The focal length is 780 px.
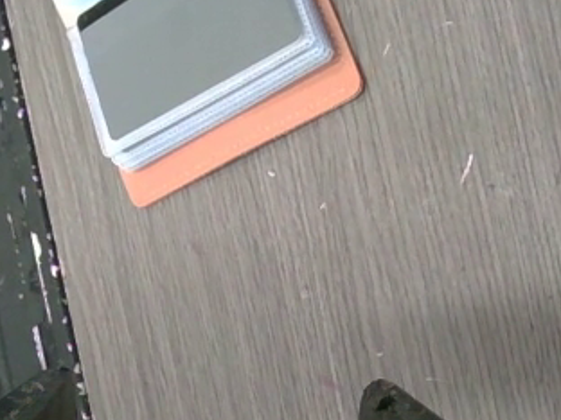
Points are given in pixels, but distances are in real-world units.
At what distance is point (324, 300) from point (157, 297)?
72 millimetres

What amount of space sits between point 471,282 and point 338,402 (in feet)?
0.21

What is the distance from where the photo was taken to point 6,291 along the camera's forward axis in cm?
34.5

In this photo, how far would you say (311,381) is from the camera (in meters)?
0.28

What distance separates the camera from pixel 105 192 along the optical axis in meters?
0.32

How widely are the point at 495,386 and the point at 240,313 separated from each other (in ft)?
0.32

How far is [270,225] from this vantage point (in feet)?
0.95

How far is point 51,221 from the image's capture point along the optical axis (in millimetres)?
333

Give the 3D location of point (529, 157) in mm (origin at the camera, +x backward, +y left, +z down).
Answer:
(-255, -78, -16)

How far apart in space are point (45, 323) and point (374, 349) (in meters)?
0.15

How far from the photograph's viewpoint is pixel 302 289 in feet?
0.94

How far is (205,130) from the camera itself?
11.47 inches

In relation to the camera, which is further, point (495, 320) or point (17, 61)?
point (17, 61)

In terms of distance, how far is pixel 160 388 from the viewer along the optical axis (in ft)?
1.02

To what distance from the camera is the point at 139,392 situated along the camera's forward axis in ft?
1.04

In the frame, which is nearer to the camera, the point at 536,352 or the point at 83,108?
the point at 536,352

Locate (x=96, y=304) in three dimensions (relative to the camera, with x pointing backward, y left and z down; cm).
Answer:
(-32.5, 7.9, 4.0)

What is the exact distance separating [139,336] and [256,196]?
7.9 centimetres

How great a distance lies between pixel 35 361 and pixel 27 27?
0.15 m

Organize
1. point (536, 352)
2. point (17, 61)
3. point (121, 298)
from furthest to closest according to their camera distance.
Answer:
point (17, 61) > point (121, 298) > point (536, 352)

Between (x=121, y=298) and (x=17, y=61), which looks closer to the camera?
(x=121, y=298)

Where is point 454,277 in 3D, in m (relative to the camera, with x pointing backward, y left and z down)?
(-0.264, -0.058, 0.023)

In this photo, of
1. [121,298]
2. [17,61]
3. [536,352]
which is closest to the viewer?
[536,352]
